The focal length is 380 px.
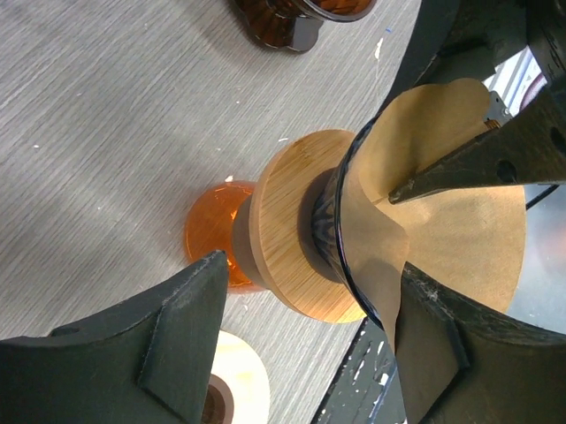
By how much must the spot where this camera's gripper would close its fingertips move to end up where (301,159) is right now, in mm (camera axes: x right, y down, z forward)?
(1, -44, 35)

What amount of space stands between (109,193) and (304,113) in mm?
183

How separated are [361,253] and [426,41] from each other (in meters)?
0.078

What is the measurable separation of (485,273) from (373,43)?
0.318 meters

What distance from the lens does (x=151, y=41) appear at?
0.294m

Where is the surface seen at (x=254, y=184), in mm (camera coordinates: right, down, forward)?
(-23, -23, 326)

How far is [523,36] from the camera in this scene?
139 mm

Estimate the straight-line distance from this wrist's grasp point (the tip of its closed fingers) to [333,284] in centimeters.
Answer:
4.7

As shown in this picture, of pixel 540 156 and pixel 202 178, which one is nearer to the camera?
pixel 540 156

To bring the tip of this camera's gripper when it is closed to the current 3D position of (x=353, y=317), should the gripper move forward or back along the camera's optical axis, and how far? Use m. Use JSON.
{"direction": "forward", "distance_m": 0.045}

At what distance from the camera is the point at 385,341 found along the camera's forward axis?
391 millimetres

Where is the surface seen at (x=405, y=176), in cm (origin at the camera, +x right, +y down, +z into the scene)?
(5.7, -1.7, 17.3)

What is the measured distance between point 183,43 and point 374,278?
0.841 feet

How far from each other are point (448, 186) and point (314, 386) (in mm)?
270

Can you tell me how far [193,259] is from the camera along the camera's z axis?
28.9 cm

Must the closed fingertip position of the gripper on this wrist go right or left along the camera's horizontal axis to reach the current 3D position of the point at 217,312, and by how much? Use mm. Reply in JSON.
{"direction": "left", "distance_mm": 31}

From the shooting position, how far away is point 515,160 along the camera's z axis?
0.344 feet

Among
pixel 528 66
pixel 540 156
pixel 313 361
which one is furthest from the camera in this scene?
pixel 528 66

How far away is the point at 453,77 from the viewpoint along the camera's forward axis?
0.477ft

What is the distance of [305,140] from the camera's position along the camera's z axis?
0.612 feet

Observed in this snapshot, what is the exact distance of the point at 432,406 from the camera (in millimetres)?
87

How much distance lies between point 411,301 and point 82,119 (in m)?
0.253

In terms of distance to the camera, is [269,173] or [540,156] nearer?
[540,156]

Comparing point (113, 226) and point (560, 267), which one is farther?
point (560, 267)

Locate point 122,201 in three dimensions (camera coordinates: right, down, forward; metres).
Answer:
(-0.113, -0.007, 0.278)

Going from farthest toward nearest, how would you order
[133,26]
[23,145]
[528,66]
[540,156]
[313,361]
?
1. [528,66]
2. [313,361]
3. [133,26]
4. [23,145]
5. [540,156]

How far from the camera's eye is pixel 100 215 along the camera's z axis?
27.1cm
